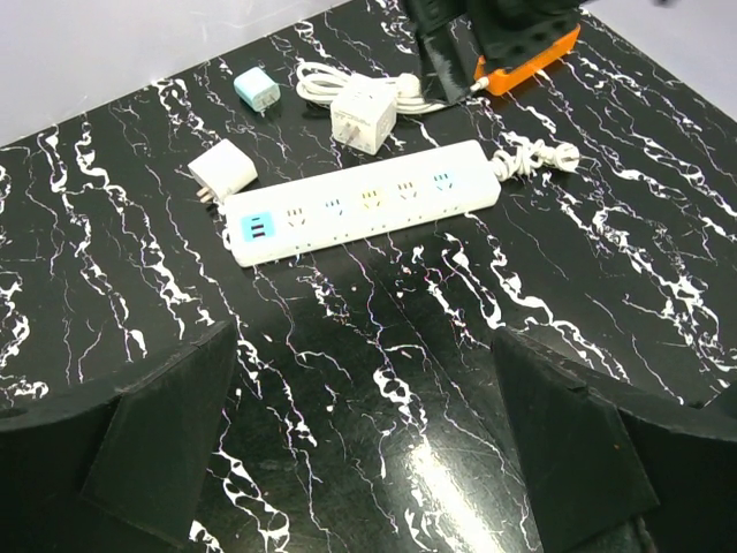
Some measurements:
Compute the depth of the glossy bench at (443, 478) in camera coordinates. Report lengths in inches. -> The depth is 15.8in.
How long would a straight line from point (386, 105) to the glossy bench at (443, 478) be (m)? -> I get 0.398m.
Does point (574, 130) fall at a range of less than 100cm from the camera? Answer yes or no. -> yes
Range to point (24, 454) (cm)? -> About 5.7cm.
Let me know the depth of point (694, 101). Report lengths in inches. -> Somewhere near 23.3in.
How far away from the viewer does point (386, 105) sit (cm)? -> It's about 51.4cm away.
